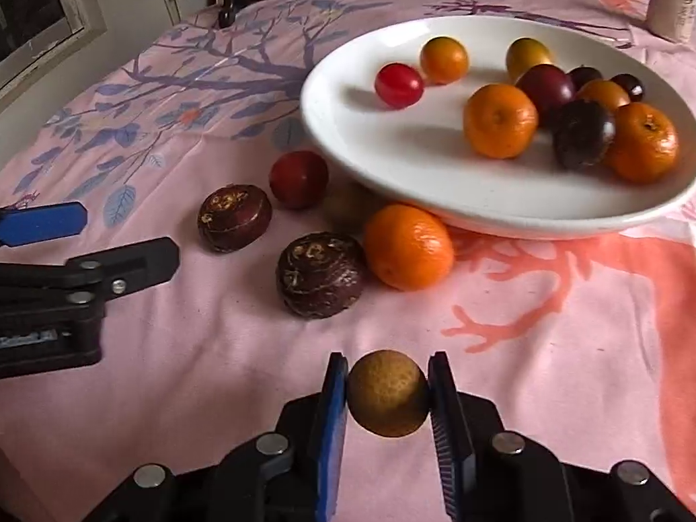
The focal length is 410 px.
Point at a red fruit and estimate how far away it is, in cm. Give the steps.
Pixel: (298, 177)
Endpoints: (269, 180), (329, 180)
Size in the image = 329 - 269 = 60 px
True size ≈ 3.2 cm
Depth = focal length × true size / size in the image = 410 × 3.2 / 60 = 21.9 cm
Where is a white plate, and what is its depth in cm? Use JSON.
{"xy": [397, 157], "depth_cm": 22.8}
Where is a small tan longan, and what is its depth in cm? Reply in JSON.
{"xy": [387, 394], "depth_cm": 10.2}
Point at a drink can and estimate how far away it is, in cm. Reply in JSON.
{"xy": [673, 5], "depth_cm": 34.2}
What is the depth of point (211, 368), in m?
0.161
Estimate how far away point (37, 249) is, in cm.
21.8
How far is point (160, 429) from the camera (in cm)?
14.1
